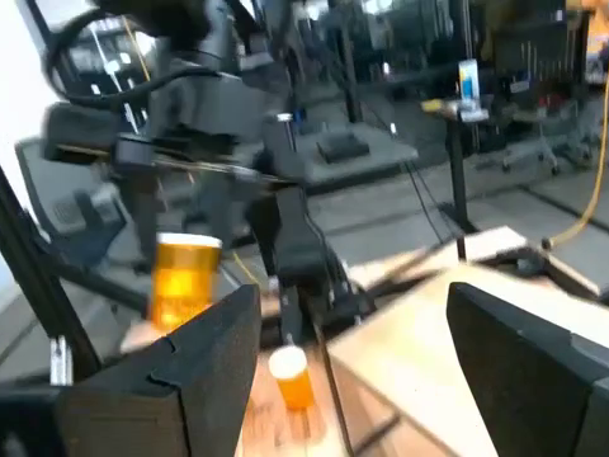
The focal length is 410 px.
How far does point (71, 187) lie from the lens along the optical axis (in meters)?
2.42

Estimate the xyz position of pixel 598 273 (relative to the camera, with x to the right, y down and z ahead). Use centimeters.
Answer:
(144.0, 22.1, 194.0)

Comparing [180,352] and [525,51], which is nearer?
[180,352]

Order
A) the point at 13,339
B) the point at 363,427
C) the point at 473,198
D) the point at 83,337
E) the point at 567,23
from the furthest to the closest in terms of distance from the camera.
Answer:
the point at 473,198 → the point at 13,339 → the point at 567,23 → the point at 83,337 → the point at 363,427

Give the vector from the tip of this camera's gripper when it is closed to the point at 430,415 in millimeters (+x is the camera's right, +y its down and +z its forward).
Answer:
(75, 114, 178)

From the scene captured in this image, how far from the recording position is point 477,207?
9.578ft

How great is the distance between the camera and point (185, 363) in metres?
0.06

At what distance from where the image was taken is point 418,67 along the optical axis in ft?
11.61

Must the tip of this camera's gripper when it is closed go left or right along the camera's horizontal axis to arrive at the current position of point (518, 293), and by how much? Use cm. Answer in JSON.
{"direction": "right", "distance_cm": 19.0}

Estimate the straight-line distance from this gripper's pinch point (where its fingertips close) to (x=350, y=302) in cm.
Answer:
54.6

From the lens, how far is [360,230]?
295.7 cm

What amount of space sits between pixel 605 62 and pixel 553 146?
1.40 meters

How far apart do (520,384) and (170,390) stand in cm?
5.9

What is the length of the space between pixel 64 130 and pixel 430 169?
371.8 cm

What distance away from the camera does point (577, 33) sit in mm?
1979

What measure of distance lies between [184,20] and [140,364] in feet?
0.89

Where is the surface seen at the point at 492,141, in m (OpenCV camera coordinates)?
(1.677, -0.773, 3.577)

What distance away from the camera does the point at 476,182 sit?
3340 mm

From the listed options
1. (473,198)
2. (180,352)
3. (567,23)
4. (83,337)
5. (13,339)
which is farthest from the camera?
(473,198)

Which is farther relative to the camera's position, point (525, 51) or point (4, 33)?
point (4, 33)

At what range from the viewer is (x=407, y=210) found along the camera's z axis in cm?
310.7

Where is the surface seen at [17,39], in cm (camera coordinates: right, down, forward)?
(-199.4, -130.9, 291.0)

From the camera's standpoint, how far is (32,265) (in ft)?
1.79

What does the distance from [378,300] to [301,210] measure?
0.643 ft

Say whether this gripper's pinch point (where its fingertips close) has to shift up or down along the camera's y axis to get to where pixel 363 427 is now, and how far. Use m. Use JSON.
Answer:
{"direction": "down", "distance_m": 0.208}

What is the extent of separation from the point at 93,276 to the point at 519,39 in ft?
7.11

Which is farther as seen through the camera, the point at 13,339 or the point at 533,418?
the point at 13,339
